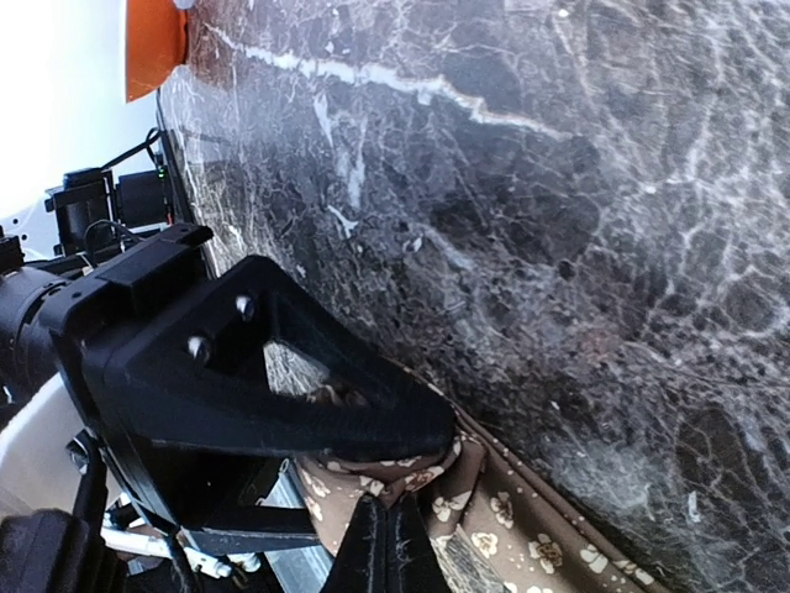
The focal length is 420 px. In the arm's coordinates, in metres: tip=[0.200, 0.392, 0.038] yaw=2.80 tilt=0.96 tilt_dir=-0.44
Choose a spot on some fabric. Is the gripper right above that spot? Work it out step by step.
Fabric: pixel (482, 497)
Where the gripper would land: (426, 489)
Offset right in the image ≈ 0.012 m
Offset up in the image ≈ 0.000 m
Image right, in the arm's axes = (cos(yaw), sin(yaw)) = (cos(2.80), sin(2.80)) = (-0.942, 0.335)
Image up, in the arm's axes = (-sin(yaw), cos(yaw)) = (-0.335, -0.942)
Move = offset right * image right + offset up * image up = 0.012 * (-0.942, 0.335) + 0.000 * (-0.335, -0.942) = (-0.011, 0.004) m
New position = tip + move = (0.200, 0.392) + (-0.011, 0.004) = (0.189, 0.396) m
Length of the move = sqrt((-0.011)^2 + 0.004^2) = 0.012 m
Lined up (within 0.02 m)? 0.012 < 0.02, so yes
